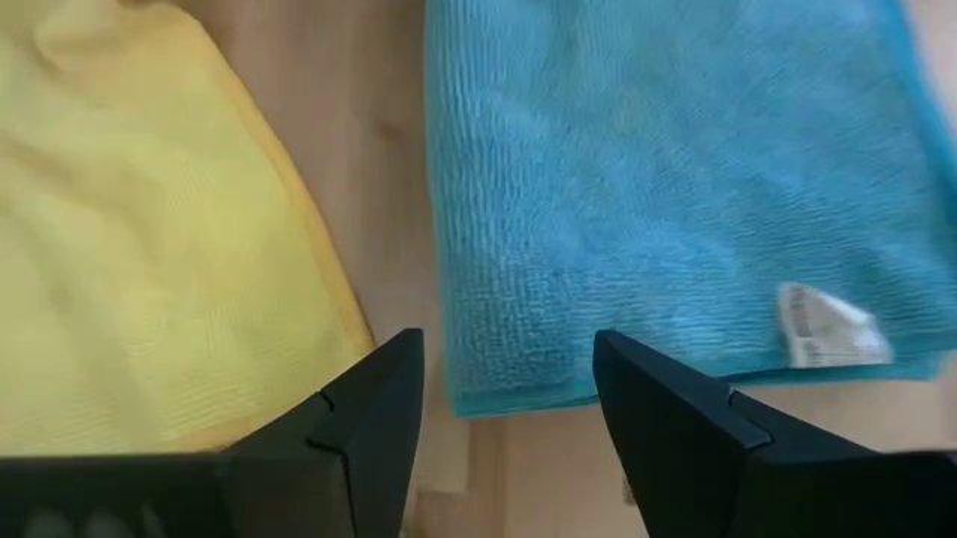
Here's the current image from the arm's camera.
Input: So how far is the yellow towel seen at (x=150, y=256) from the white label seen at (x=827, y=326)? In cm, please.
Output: 18.4 cm
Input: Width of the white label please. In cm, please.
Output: 2.4 cm
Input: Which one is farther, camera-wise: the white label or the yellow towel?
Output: the yellow towel
